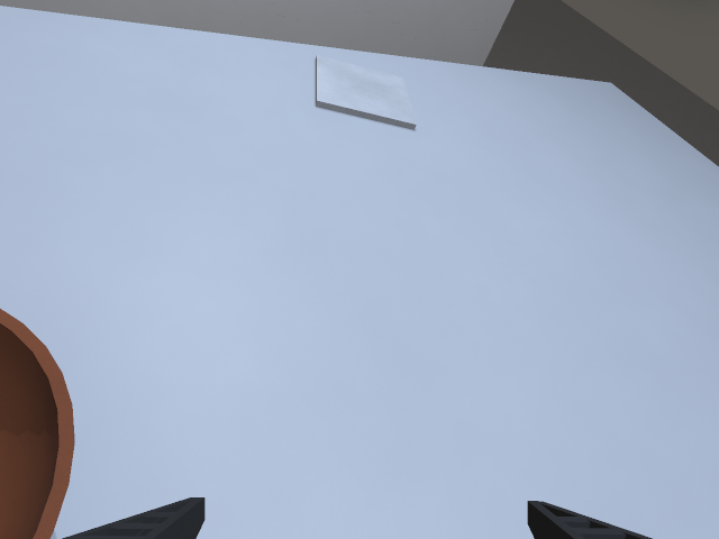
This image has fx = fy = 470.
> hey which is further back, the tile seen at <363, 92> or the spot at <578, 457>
the tile seen at <363, 92>
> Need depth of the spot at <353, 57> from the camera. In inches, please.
14.8 in
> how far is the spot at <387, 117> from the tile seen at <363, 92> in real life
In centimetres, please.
3.1 cm
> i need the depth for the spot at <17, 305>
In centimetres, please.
15.9 cm
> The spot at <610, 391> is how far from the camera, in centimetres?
21.2 cm
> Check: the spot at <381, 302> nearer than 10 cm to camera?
no
